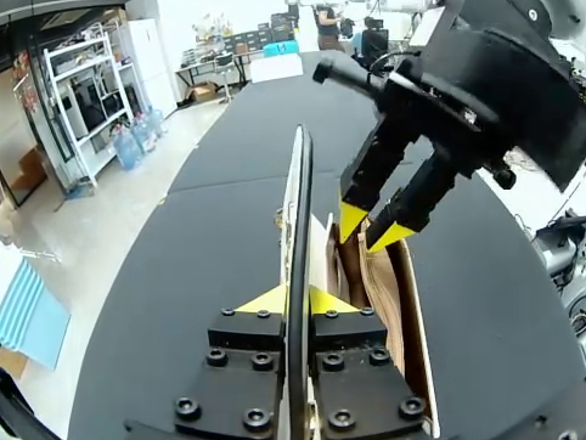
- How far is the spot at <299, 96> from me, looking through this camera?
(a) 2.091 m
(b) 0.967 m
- b
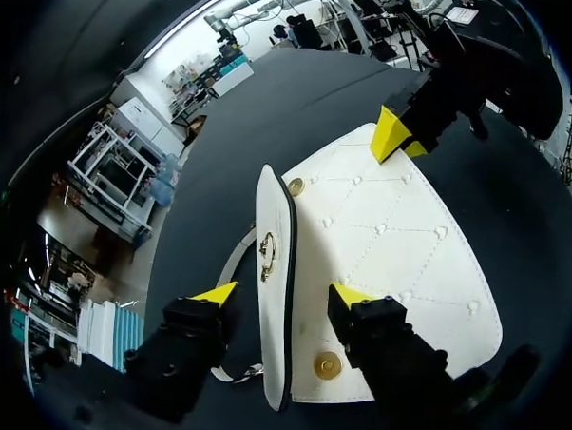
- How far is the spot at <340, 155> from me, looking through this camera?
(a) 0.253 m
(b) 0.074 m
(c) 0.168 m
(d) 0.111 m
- c
